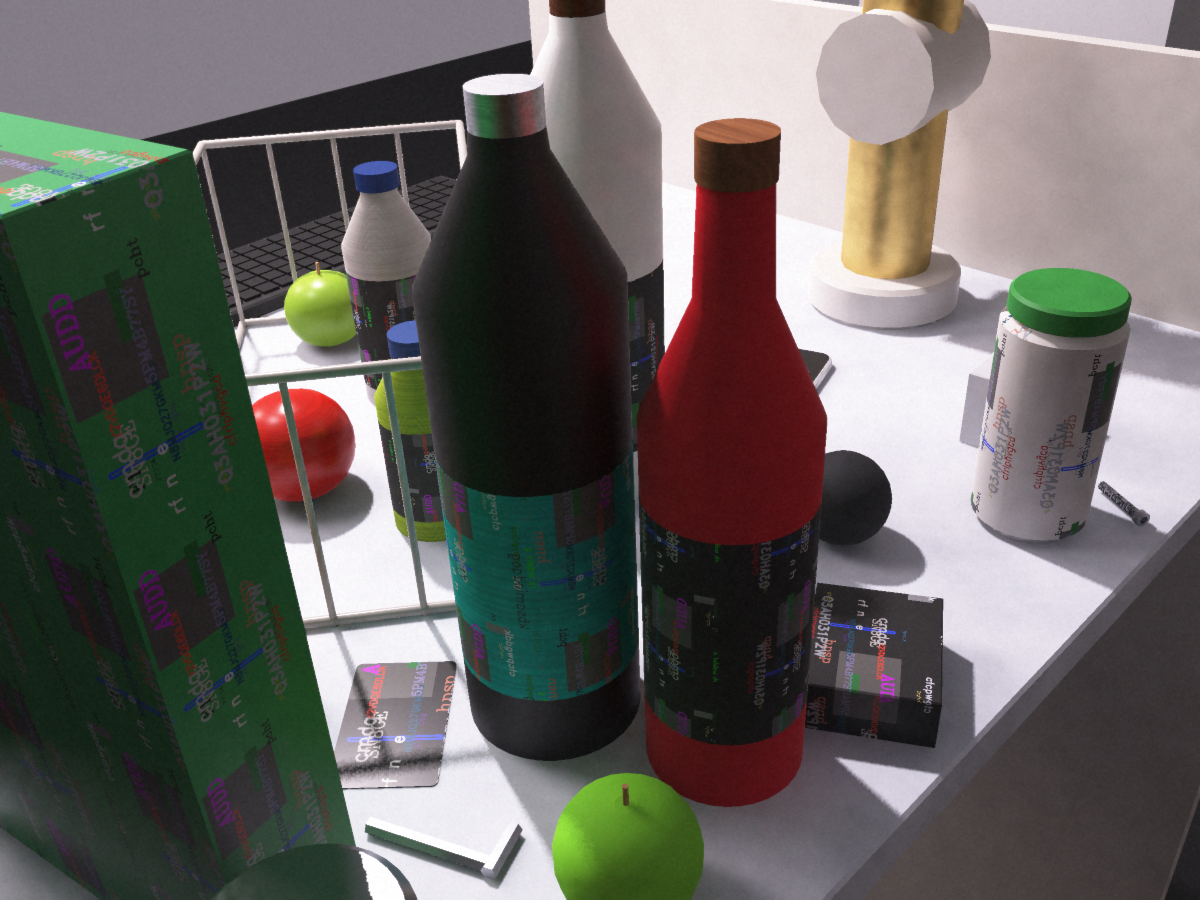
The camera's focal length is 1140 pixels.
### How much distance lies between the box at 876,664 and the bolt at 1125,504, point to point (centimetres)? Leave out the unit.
24.6

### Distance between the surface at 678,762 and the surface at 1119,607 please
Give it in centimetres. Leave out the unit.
30.1

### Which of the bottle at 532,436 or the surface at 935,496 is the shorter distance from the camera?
bottle at 532,436

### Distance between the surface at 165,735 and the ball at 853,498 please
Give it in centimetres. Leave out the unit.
40.9

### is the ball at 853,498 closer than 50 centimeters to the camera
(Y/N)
N

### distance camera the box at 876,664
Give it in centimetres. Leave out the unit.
55.5

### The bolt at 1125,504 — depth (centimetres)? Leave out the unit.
69.7

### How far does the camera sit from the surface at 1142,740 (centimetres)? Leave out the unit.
109.8

